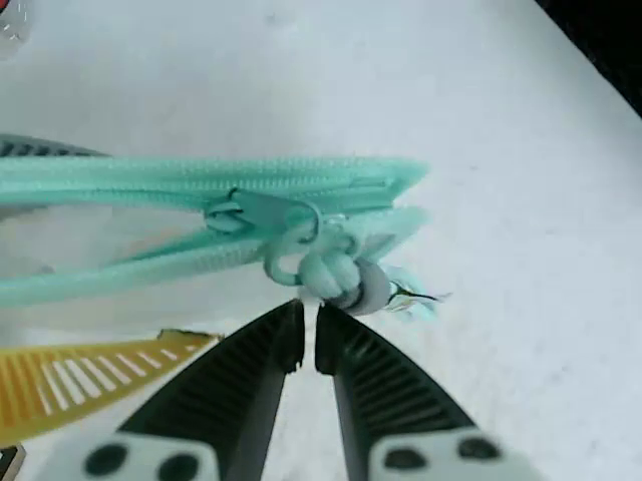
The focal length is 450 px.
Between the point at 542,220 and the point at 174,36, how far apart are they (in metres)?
0.303

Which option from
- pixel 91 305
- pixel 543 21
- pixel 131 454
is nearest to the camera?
pixel 131 454

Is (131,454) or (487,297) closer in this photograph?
(131,454)

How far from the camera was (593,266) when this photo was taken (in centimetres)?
34.5

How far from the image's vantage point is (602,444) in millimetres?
318

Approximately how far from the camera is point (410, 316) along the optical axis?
0.314 metres

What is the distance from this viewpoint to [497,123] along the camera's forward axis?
355mm

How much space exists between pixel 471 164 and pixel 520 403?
0.573ft

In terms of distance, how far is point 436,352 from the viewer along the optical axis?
31.2 cm

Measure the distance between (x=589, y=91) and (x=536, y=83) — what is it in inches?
1.89

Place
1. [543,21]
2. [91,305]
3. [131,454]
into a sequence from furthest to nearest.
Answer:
[543,21], [91,305], [131,454]

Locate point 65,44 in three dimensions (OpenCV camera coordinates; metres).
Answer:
(-0.181, -0.135, 0.311)

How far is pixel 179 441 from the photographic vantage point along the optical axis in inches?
3.12

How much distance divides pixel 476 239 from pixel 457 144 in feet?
0.245

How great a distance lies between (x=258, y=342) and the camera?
112 mm

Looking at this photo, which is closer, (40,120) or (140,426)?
(140,426)

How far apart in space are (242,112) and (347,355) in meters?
0.252

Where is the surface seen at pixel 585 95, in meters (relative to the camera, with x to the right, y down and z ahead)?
(0.210, -0.120, 0.374)

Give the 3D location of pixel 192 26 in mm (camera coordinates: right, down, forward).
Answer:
(-100, -155, 329)

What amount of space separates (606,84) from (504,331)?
23.0cm

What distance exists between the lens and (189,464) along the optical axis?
7.1 centimetres

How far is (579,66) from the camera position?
1.241 ft

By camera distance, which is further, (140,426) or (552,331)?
(552,331)
